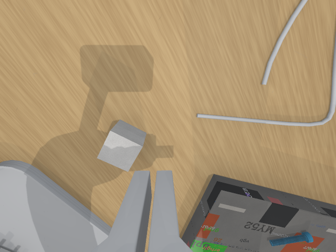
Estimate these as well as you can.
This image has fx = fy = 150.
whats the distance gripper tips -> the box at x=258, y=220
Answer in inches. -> Approx. 5 inches.
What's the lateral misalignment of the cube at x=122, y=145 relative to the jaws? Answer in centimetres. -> 3 centimetres left.
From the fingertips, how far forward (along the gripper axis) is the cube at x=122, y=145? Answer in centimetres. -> Approx. 4 centimetres.
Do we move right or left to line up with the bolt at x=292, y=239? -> Right.
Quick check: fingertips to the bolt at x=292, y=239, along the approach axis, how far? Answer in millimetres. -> Approx. 35 millimetres.
